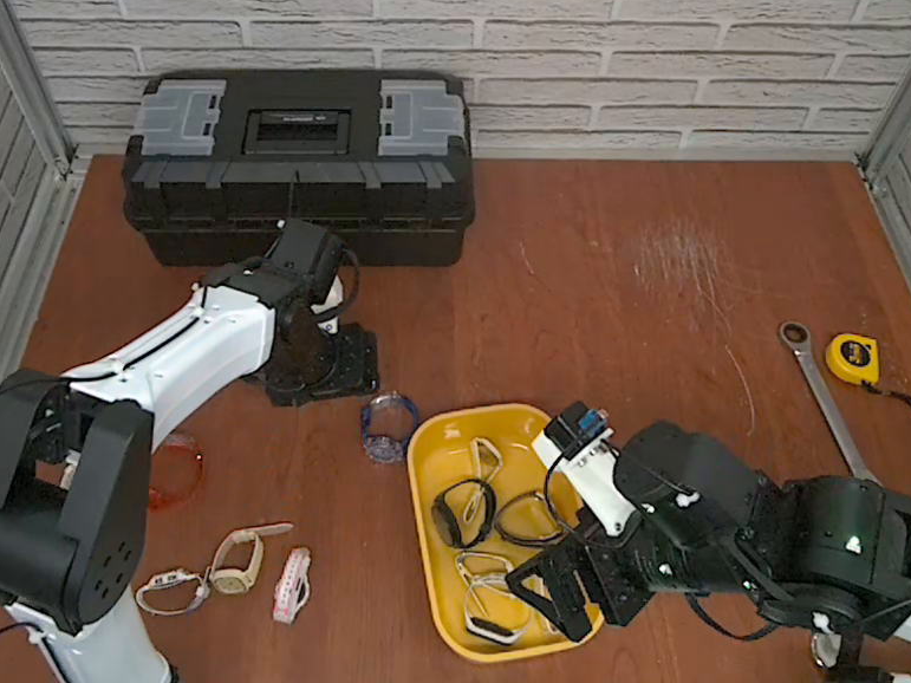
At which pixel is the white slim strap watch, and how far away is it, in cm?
(488, 461), 91.1 cm
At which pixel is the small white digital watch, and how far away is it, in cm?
(171, 577), 83.3 cm
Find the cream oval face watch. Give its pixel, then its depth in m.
(477, 626), 0.814 m
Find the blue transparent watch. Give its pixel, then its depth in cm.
(388, 416), 97.1 cm
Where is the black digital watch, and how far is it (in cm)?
(462, 511), 88.6 cm
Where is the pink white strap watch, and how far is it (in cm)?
(291, 593), 81.8 cm
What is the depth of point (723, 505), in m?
0.509
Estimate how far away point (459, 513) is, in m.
0.886
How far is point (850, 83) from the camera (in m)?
1.176
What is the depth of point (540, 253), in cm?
112.5
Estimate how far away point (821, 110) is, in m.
1.225
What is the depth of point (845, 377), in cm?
99.4
